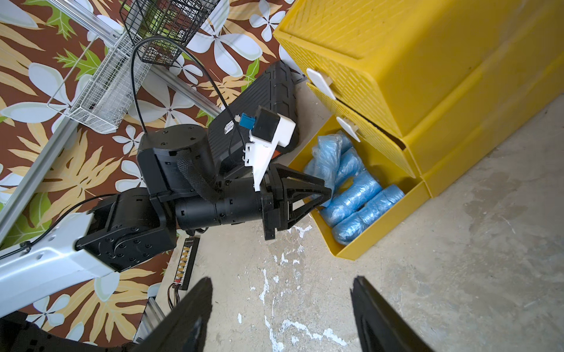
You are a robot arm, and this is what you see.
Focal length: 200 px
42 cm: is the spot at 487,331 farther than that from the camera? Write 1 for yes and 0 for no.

0

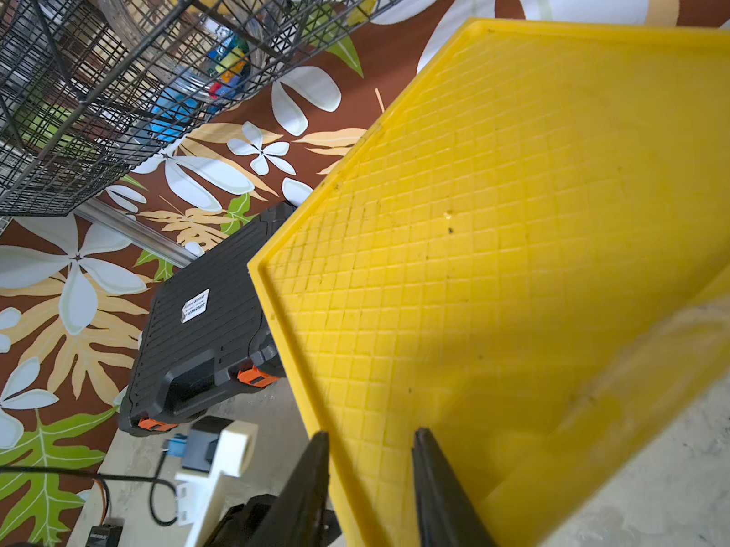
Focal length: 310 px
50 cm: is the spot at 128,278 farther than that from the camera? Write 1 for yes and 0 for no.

1

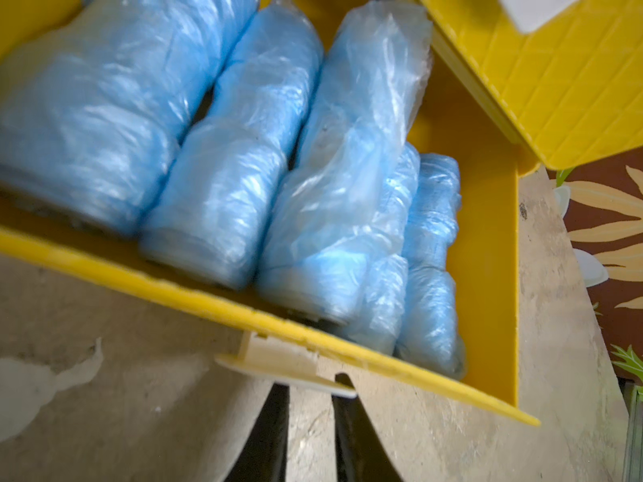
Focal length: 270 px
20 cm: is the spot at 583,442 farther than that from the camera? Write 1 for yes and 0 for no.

1

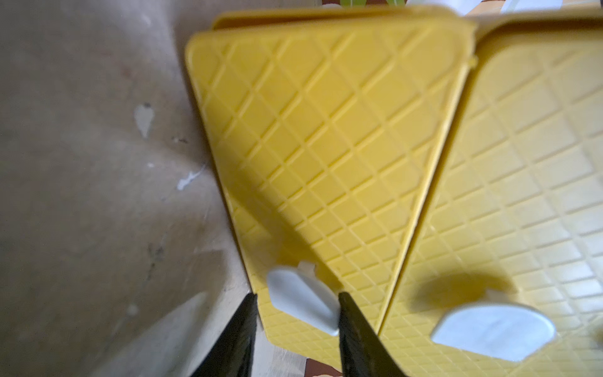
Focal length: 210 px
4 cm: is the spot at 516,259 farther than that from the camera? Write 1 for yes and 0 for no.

1

